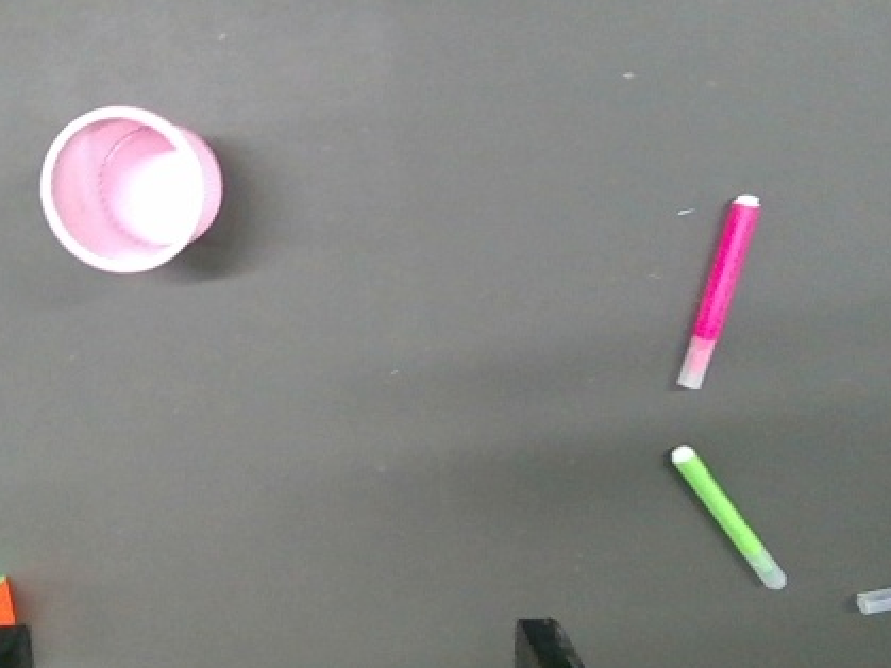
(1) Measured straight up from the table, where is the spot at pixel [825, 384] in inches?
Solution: It's 0.0 inches up.
